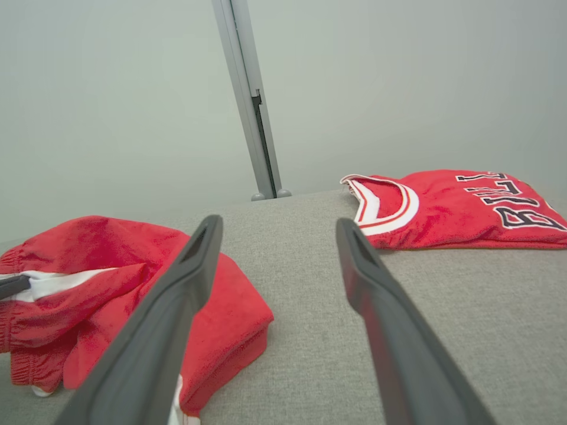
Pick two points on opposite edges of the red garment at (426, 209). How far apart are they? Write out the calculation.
Real span ~ 20.6 cm
Edges: (358, 210), (553, 209)
Span in the image = sqrt((553 - 358)**2 + (210 - 209)**2) = 195 px
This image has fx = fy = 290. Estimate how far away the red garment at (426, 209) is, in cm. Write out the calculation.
Distance from the camera = focal length * real span / span in the image = 290 * 20.6 / 195 = 30.6 cm
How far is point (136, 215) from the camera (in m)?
0.838
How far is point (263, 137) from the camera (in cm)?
72.3
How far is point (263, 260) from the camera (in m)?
0.327
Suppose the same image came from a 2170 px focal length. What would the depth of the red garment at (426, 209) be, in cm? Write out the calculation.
Distance from the camera = focal length * real span / span in the image = 2170 * 20.6 / 195 = 229.2 cm
